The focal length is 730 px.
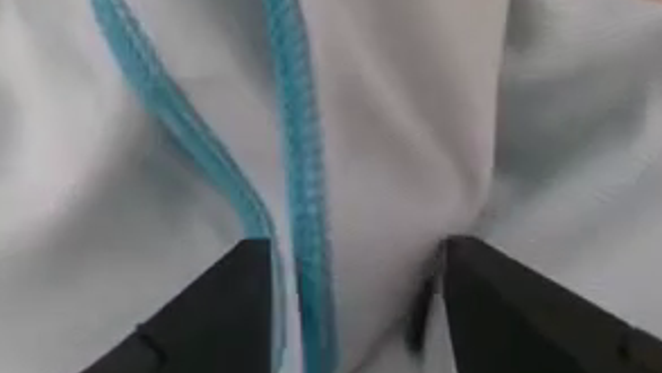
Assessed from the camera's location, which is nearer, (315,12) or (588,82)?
(315,12)

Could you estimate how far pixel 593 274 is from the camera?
0.400 ft

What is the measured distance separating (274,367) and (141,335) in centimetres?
4.8

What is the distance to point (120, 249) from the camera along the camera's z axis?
0.431ft

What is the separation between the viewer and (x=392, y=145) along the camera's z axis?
113mm

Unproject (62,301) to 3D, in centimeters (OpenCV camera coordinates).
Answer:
(-4.9, 2.1, 13.2)

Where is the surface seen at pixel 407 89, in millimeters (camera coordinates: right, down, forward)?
(12, -15, 114)

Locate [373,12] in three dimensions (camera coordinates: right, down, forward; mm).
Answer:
(6, -26, 110)

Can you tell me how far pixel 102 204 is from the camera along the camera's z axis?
13.0cm

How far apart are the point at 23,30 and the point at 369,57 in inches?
3.31

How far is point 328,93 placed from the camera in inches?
4.24

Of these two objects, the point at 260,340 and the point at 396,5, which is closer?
the point at 260,340

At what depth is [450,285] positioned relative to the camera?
104 mm

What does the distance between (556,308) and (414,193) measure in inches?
1.50

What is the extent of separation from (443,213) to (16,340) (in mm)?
81

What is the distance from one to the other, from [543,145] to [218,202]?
0.06 metres

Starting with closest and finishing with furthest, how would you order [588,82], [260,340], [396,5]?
[260,340]
[396,5]
[588,82]

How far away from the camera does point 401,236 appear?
0.378 feet

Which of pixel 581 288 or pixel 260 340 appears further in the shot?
pixel 581 288

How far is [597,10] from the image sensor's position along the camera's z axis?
0.14 meters

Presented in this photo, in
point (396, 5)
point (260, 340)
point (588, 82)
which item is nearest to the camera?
point (260, 340)

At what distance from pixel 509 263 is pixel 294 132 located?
3.6 cm

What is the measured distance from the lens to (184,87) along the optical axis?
0.394 ft
